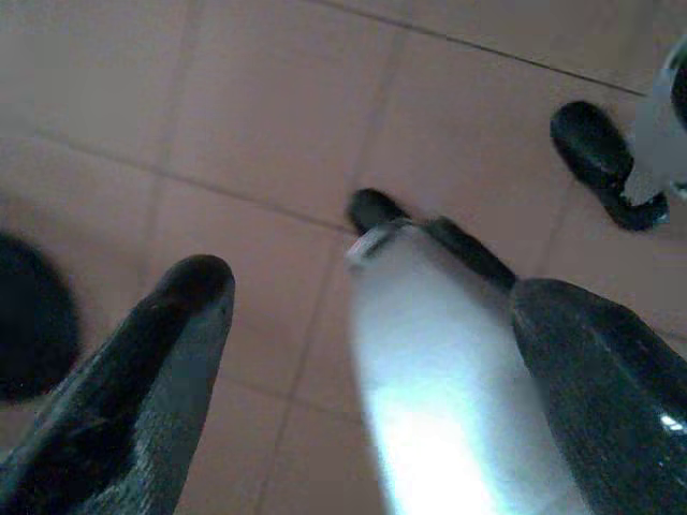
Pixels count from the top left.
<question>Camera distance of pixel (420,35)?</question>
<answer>0.586 m</answer>
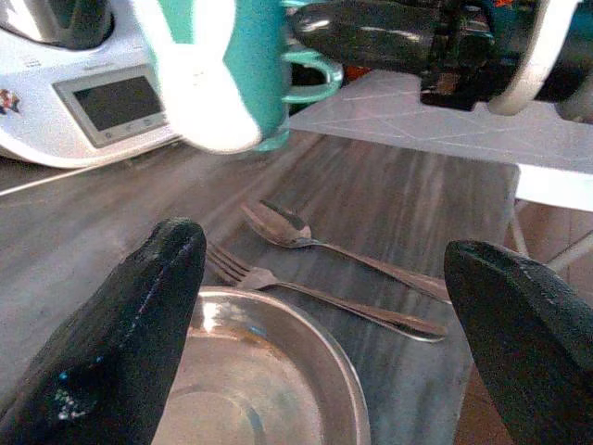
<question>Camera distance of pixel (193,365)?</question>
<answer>0.204 m</answer>
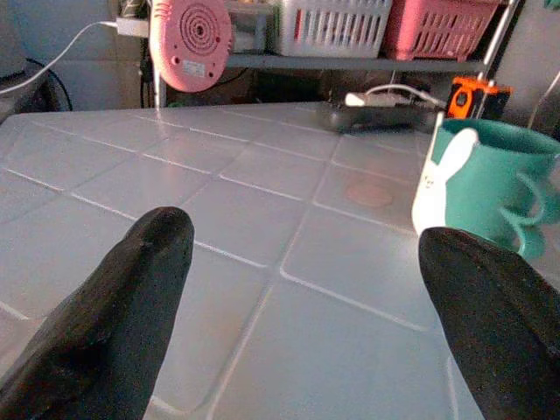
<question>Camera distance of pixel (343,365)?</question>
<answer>0.186 m</answer>
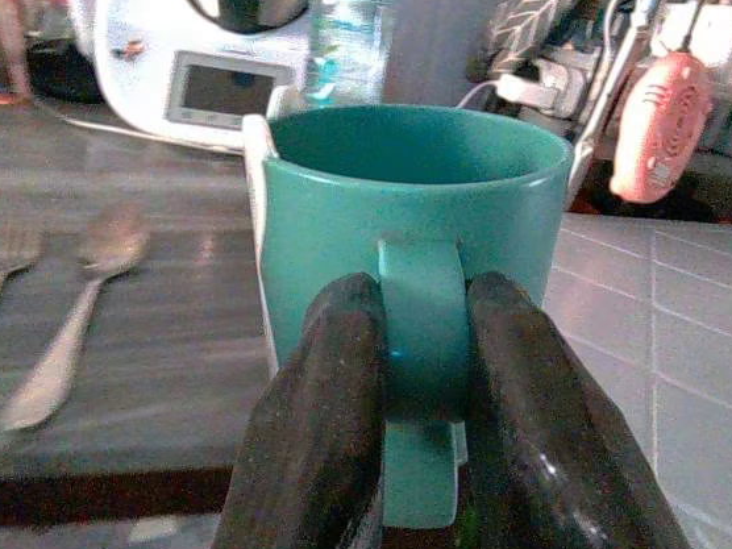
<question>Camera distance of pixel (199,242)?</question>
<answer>0.397 m</answer>
